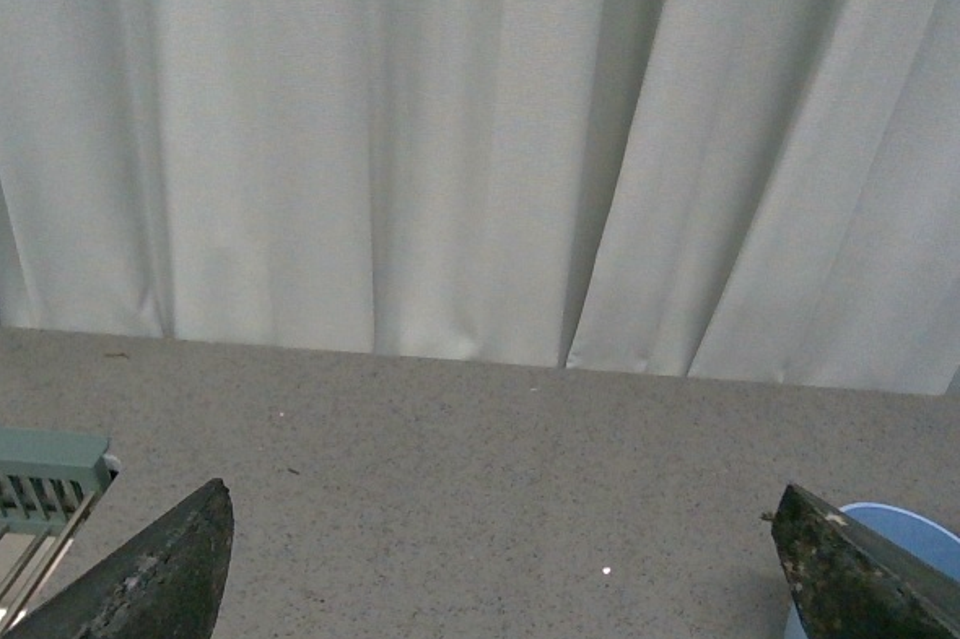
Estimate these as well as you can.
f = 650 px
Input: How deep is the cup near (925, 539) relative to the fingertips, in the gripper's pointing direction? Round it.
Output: Only counting the approach direction, the cup near (925, 539) is forward of the fingertip plane by 21 cm.
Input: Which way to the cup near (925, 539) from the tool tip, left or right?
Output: To bring the tool in line with the cup near (925, 539), nudge it right.
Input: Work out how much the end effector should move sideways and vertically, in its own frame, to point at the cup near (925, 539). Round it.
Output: The alignment correction needed for the cup near (925, 539) in the tool frame is 28 cm right and 20 cm down.
